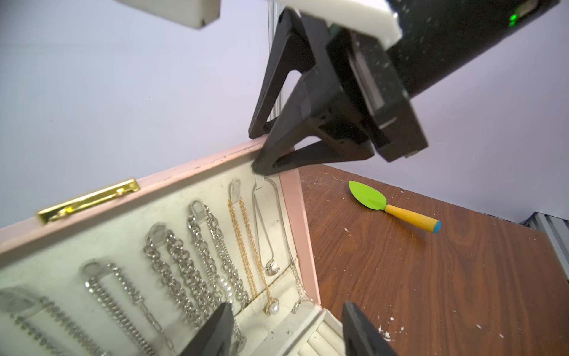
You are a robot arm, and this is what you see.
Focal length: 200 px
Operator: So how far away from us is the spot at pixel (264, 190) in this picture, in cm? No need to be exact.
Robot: 17 cm
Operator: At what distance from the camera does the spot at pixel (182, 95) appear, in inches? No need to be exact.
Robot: 17 in
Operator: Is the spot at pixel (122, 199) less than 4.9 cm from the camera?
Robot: no
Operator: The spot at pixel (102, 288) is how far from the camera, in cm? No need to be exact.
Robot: 10 cm
